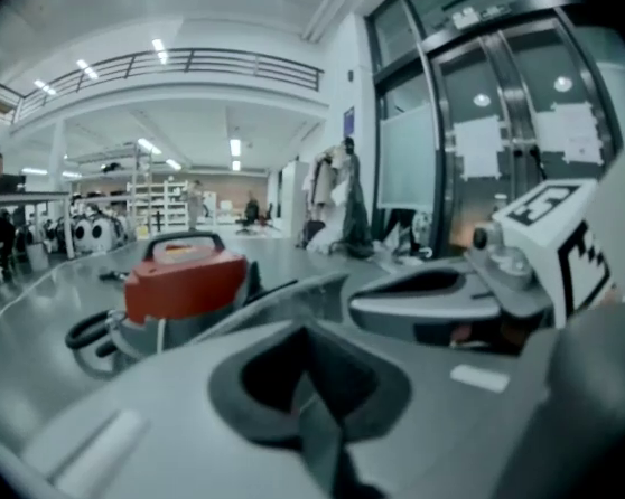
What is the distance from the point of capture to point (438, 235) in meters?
1.45

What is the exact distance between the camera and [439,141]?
1244 mm

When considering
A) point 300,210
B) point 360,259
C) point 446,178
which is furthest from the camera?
point 300,210

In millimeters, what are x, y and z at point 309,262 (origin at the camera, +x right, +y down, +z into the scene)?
(-27, 130, 1678)

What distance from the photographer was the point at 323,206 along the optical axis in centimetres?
254.0

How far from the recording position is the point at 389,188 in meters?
2.08

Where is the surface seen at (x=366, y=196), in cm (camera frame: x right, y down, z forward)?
(73.7, -70.8, 215.7)

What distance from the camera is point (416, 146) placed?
1.61 m

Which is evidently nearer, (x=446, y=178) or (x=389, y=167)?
(x=446, y=178)

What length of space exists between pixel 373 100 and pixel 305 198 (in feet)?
6.74

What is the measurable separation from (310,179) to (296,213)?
35.77 inches

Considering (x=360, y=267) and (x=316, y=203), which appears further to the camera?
(x=316, y=203)

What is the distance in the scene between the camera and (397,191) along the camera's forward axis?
200.0cm

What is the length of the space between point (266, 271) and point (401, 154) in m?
2.08

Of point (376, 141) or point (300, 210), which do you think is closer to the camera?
point (376, 141)

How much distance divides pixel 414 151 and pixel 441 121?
0.48 meters

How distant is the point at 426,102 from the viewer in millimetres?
1356

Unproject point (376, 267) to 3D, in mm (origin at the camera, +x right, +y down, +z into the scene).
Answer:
(641, 188, 1635)

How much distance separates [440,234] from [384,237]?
36.58 inches

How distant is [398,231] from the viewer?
1.44 metres

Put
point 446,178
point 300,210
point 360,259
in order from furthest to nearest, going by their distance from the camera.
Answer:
point 300,210 → point 360,259 → point 446,178

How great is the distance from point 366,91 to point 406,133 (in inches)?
36.55

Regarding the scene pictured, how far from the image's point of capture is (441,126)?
1199 millimetres
